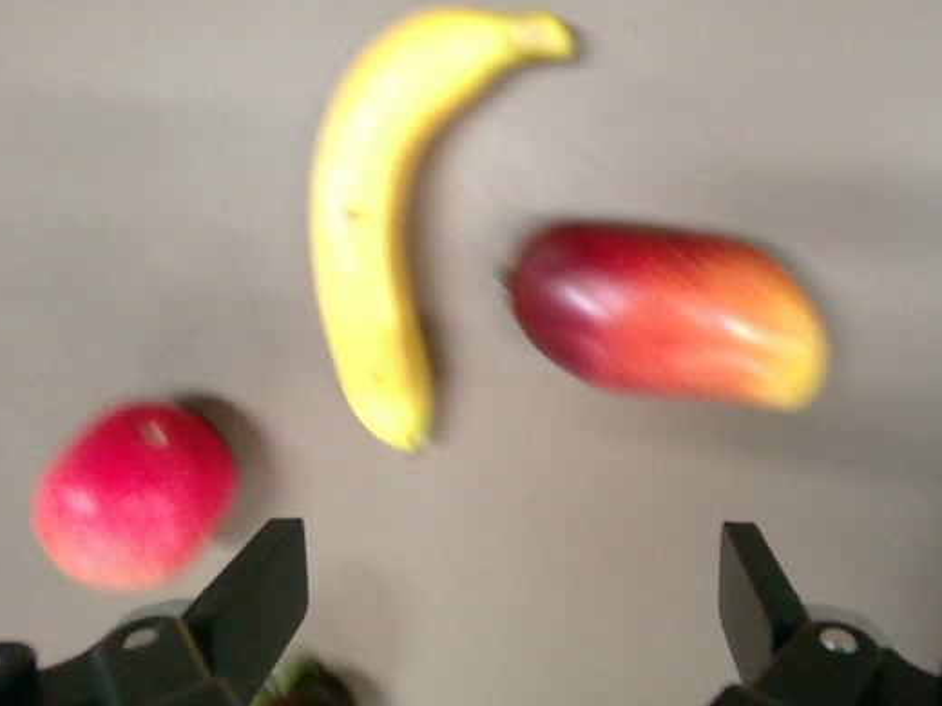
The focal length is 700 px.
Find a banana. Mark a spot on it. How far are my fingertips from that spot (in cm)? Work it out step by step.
Where the fingertips would meet: at (512, 559), depth ≈ 16.4 cm
Banana: at (435, 60), depth ≈ 26.8 cm
Forward = object depth - fingertip depth = 26.8 - 16.4 = 10.4 cm
Right of the fingertips ≈ -3.6 cm
Down from the fingertips ≈ -15.1 cm
Straight-line distance = √(forward² + right² + down²) = √(10.4² + (-3.6)² + (-15.1)²) = 18.7 cm
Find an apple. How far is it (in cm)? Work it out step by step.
Pixel: (129, 502)
Edge pixels: (76, 438), (195, 557)
Size in pixels = √((195 - 76)² + (557 - 438)²) = 168 px
Real size ≈ 7.2 cm
Depth = focal length × real size / size in pixels = 700 × 7.2 / 168 = 30.0 cm
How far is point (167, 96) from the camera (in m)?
0.32
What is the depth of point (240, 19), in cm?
31.1
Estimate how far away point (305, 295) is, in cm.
32.8
